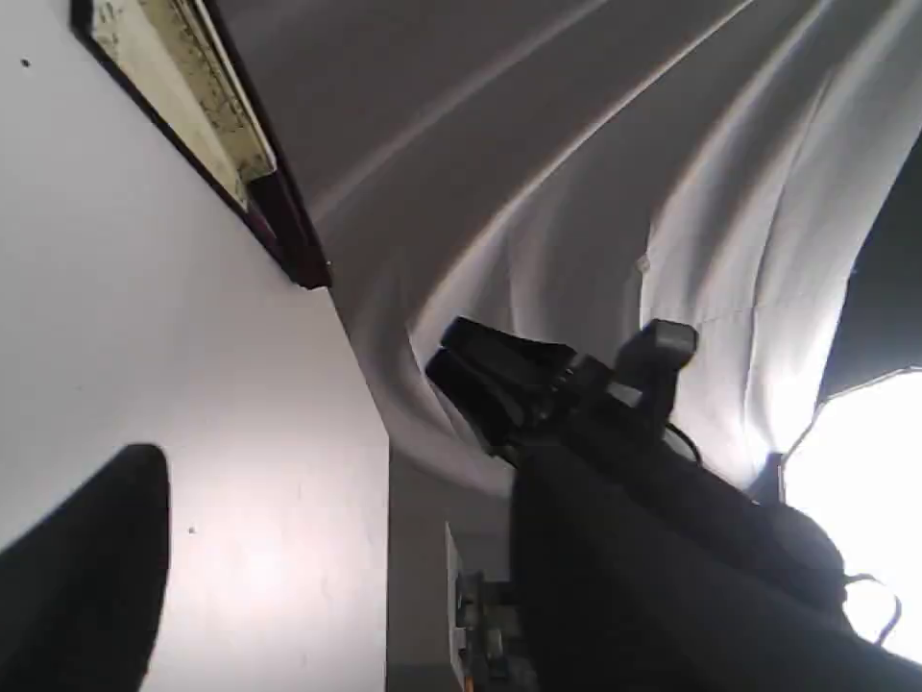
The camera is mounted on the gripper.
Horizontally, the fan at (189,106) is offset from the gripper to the left.
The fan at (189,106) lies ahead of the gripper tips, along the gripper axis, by 385 millimeters.
